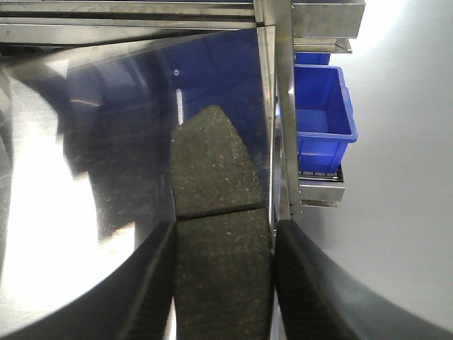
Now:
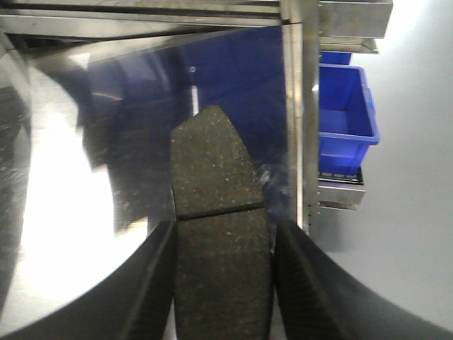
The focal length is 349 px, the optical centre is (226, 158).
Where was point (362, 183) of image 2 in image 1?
[342, 180]
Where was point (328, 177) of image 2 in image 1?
[309, 176]
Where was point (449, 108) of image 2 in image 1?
[425, 105]
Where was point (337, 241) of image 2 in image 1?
[321, 238]
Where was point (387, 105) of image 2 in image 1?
[365, 103]
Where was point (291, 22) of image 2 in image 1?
[264, 24]
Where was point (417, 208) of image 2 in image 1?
[397, 204]
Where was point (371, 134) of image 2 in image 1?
[350, 132]
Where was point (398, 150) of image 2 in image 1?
[376, 147]
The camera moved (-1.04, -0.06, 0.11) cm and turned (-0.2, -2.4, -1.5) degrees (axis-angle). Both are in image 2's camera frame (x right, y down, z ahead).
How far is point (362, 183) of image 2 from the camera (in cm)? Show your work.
Match in image 1: (342, 180)
Lens distortion: small
Without the rotation = (342, 180) rotated by (0.2, 2.4, 1.5) degrees = (358, 182)
Shift in x = 358 − 362 = -4 px, too small to triangulate
Estimated depth ≈ 111.8 cm
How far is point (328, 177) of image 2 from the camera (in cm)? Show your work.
Match in image 1: (309, 176)
Lens distortion: small
Without the rotation = (309, 176) rotated by (0.2, 2.4, 1.5) degrees = (324, 177)
Shift in x = 324 − 328 = -4 px, too small to triangulate
Estimated depth ≈ 115.0 cm
